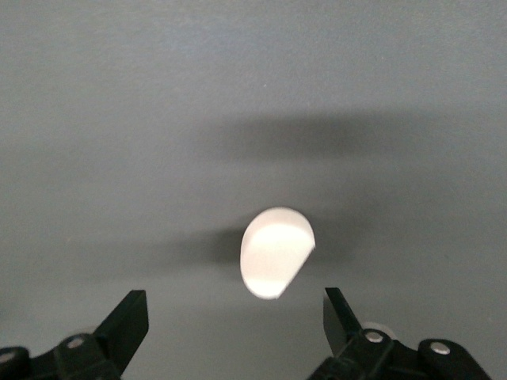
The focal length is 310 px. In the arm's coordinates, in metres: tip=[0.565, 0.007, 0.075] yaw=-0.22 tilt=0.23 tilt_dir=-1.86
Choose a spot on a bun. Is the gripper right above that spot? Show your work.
Bun: pixel (276, 252)
Spot straight below the gripper: (242, 257)
Offset right in the image: about 0.024 m
Offset up in the image: about 0.004 m
Image right, in the arm's axes = (cos(yaw), sin(yaw)) = (cos(-0.22), sin(-0.22)) = (0.976, -0.218)
Image up, in the arm's axes = (-sin(yaw), cos(yaw)) = (0.218, 0.976)
Move = offset right * image right + offset up * image up = 0.024 * (0.976, -0.218) + 0.004 * (0.218, 0.976) = (0.024, -0.001) m
New position = tip + move = (0.565, 0.007) + (0.024, -0.001) = (0.589, 0.006) m
Length of the move = sqrt(0.024^2 + (-0.001)^2) = 0.024 m
Lined up (within 0.02 m)? 0.024 >= 0.02, so no
